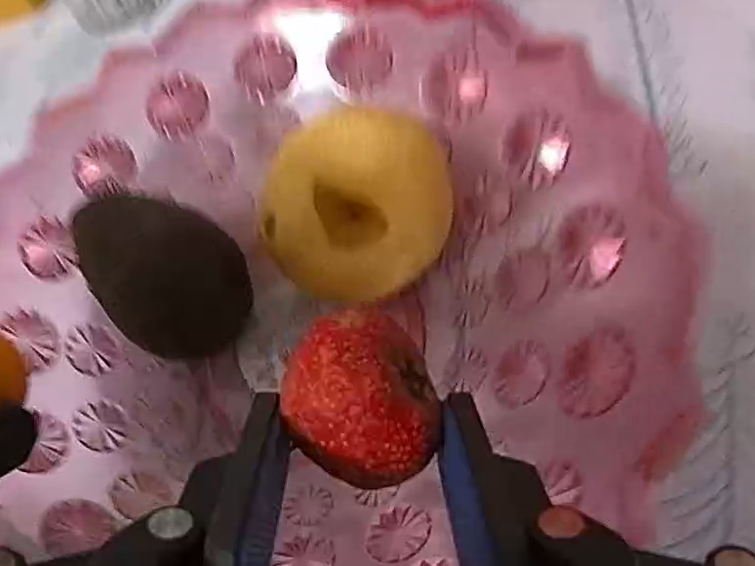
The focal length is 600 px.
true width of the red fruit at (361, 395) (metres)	0.03
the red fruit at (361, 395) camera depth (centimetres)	11
